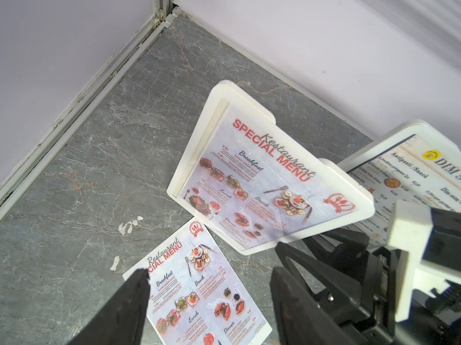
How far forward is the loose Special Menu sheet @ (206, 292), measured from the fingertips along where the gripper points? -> Around 12.9 cm forward.
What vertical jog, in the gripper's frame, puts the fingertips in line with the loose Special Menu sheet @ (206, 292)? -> Move 21.2 cm down.
